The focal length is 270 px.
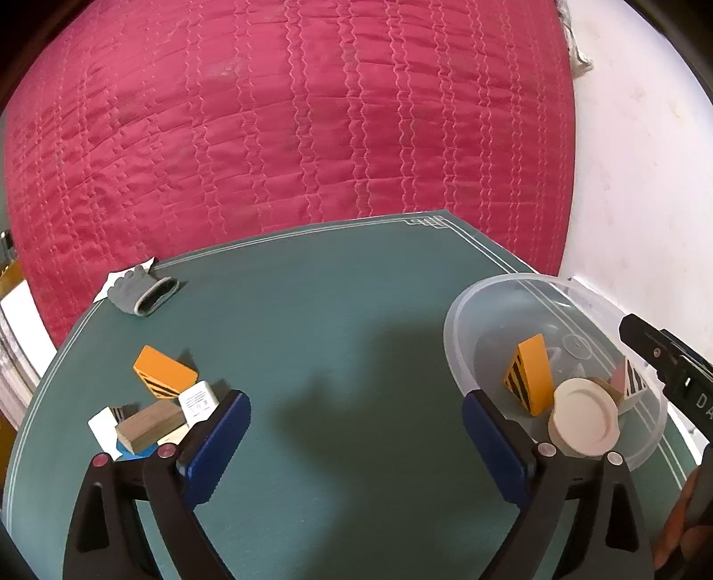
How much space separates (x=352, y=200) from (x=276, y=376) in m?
0.41

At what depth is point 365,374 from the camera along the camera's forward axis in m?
0.21

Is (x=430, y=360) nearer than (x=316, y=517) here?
No

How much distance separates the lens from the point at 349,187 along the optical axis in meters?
0.50

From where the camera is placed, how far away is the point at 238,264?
1.308ft

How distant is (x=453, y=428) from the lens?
0.17 m

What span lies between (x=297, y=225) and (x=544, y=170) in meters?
0.66

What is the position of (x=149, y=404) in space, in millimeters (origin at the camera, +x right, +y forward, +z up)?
(-192, 190, -84)

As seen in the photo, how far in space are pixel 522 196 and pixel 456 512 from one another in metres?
0.72

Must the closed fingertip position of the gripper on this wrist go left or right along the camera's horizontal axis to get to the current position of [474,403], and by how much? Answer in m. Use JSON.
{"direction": "right", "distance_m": 0.044}

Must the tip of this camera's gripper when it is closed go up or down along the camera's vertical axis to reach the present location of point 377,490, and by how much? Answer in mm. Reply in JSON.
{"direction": "down", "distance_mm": 70}

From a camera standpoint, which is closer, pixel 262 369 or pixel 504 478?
pixel 504 478

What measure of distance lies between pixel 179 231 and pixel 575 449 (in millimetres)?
651

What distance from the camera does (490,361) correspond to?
211mm

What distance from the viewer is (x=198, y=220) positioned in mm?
455

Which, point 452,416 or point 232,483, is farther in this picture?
point 452,416

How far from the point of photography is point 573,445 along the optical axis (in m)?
0.12

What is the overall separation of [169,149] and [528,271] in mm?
655

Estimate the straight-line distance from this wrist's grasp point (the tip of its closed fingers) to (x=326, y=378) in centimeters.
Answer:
8.9

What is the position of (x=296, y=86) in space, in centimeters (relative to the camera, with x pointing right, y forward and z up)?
(-11.3, 36.3, 41.1)

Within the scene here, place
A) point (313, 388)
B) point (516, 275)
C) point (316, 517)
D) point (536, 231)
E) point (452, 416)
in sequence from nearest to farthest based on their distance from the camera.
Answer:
point (316, 517) → point (452, 416) → point (313, 388) → point (516, 275) → point (536, 231)

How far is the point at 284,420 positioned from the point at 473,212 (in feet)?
1.96

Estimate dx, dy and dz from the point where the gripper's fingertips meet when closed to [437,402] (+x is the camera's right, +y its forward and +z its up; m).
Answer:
(0.058, 0.057, -0.030)

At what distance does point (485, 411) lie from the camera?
8.7cm

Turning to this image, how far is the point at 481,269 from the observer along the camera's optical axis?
33.9 cm

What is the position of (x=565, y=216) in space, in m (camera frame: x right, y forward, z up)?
(0.642, 0.633, 0.300)

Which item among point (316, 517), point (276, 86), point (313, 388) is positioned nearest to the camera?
point (316, 517)
